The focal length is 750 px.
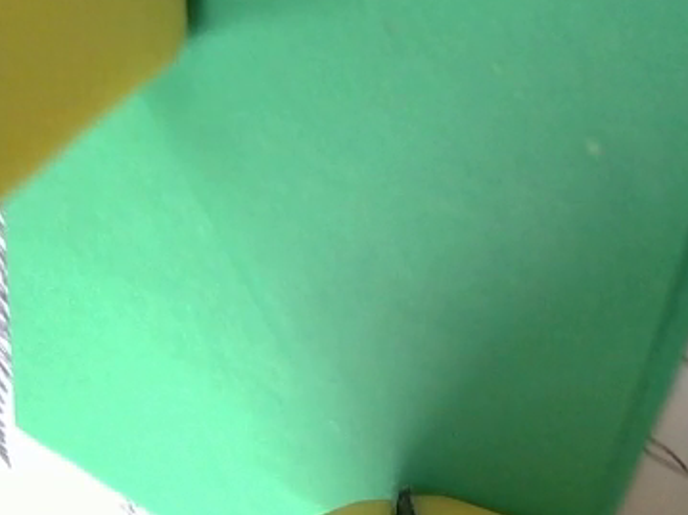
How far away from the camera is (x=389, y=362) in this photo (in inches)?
3.37

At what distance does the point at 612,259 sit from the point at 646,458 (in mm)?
22

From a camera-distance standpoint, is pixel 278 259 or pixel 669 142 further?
pixel 278 259

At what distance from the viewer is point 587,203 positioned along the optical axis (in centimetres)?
6.8

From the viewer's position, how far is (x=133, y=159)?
97mm

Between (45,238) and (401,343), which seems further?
(45,238)

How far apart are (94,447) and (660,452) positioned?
8.8 centimetres

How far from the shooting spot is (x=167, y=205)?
9.7cm

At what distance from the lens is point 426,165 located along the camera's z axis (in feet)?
0.247

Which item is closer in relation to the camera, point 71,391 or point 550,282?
point 550,282

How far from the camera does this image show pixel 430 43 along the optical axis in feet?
0.233

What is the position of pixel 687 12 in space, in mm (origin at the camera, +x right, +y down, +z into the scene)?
(28, -20, 59)

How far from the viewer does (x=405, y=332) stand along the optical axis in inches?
3.28

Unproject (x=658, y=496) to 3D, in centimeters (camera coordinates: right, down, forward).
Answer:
(3.2, 2.4, 7.4)

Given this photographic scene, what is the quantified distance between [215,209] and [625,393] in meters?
0.052

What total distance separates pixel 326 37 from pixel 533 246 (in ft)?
0.098

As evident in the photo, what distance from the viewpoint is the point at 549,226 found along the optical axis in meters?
0.071
